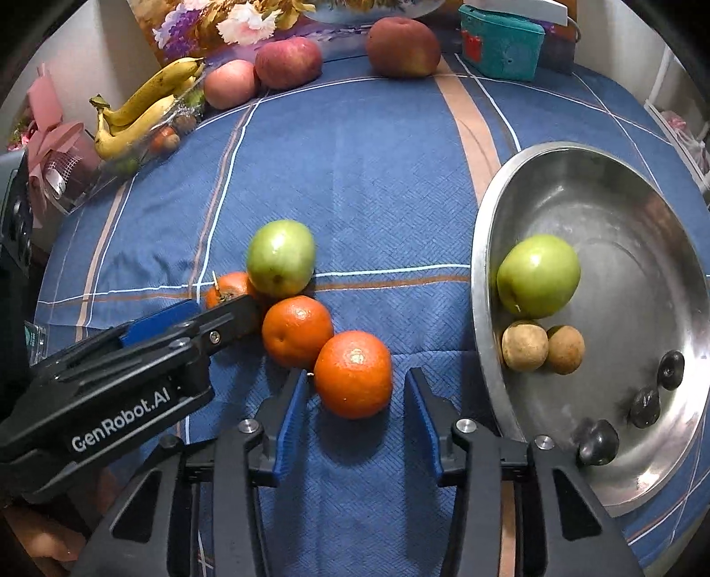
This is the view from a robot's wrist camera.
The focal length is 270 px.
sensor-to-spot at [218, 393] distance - 15.0cm
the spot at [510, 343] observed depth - 10.6cm
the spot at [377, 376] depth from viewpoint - 10.7cm
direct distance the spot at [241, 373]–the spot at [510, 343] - 14.5cm
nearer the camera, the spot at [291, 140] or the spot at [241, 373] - The spot at [241, 373]
